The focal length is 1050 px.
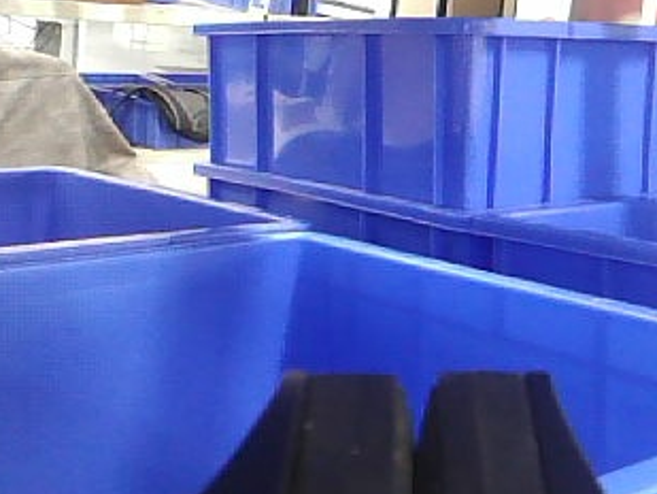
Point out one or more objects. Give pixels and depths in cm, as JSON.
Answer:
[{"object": "open blue bin", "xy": [122, 360], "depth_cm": 62.4}]

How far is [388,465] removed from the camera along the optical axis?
9.8 centimetres

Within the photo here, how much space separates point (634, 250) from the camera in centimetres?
66.9

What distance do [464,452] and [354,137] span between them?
818 mm

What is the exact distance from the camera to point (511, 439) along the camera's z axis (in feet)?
0.33

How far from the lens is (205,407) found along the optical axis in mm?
667

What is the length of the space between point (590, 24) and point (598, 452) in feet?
1.52

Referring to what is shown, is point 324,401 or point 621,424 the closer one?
point 324,401

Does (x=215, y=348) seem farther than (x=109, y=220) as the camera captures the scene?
No

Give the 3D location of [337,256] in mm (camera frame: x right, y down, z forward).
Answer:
(5, 6, 661)

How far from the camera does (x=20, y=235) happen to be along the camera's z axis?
1.10 m

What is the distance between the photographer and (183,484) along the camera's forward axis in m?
0.67

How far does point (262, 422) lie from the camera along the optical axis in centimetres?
10.8

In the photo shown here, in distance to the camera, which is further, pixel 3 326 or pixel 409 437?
pixel 3 326

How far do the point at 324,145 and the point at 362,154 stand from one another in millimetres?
58

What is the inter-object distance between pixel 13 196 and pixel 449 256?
1.604 feet

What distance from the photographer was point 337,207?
3.058 ft

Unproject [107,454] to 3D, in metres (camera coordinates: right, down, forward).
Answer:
(-0.125, 0.117, 0.628)
